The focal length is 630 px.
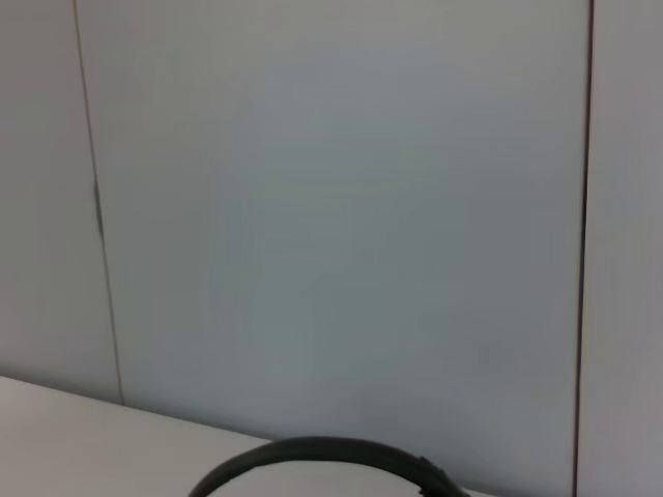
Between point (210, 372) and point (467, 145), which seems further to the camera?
point (210, 372)

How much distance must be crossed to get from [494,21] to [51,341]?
50.8cm

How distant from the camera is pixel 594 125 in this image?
361mm

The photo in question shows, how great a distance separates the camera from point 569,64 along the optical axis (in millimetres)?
360

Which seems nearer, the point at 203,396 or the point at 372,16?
the point at 372,16

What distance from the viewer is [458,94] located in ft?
1.288

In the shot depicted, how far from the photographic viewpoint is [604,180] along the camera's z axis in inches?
14.39

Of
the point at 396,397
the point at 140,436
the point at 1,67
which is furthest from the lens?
the point at 1,67

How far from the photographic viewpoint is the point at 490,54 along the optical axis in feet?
1.242

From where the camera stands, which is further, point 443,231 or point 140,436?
point 140,436

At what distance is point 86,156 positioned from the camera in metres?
0.552

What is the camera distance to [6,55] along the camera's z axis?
1.872 ft

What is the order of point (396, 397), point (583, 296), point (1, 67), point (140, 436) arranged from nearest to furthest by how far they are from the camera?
point (583, 296)
point (396, 397)
point (140, 436)
point (1, 67)

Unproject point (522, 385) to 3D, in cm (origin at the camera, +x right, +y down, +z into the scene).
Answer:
(12.1, 8.9, 41.5)

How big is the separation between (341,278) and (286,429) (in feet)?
0.471

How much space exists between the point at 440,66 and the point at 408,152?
5.7cm

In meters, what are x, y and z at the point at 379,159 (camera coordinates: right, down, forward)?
(0.028, -0.061, 0.426)

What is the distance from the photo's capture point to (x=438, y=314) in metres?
0.431

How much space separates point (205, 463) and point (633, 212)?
0.345 meters

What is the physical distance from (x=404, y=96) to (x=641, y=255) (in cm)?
17.3

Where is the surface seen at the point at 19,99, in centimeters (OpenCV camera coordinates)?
(-29.0, -13.6, 57.5)

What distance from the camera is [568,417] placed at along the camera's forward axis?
0.406 metres

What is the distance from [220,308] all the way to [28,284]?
235mm
